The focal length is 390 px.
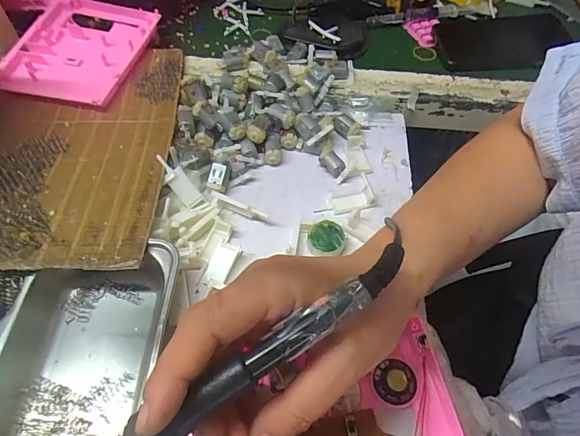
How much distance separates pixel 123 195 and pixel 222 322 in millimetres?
214

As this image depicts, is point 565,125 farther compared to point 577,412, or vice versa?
point 565,125

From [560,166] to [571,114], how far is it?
0.036 meters

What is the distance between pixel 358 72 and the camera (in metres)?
0.462

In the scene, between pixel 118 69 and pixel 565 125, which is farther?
pixel 118 69

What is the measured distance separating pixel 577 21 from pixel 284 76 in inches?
18.12

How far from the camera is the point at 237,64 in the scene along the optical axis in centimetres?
45.3

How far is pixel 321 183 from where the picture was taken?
398 mm

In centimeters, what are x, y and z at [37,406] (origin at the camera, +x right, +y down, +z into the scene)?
(-17.3, 12.9, 27.0)

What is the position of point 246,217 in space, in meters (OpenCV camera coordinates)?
(-0.041, 0.000, 0.368)

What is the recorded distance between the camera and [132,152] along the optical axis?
1.192 ft

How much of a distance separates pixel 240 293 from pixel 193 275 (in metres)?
0.185

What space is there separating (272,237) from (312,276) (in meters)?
0.187

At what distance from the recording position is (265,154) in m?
0.396

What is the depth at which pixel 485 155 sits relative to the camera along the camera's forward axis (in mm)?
294

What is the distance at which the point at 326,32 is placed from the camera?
19.54 inches

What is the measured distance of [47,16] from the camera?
45.8 centimetres

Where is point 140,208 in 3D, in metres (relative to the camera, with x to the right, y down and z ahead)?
(-0.122, -0.007, 0.320)

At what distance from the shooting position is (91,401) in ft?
0.898

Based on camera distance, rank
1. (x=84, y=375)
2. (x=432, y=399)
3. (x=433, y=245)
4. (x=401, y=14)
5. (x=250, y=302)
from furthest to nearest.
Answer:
(x=401, y=14)
(x=84, y=375)
(x=432, y=399)
(x=433, y=245)
(x=250, y=302)

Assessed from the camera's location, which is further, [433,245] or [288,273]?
[433,245]

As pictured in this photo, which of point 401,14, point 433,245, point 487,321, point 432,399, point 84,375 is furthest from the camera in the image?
point 401,14

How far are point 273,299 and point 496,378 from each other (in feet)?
1.070
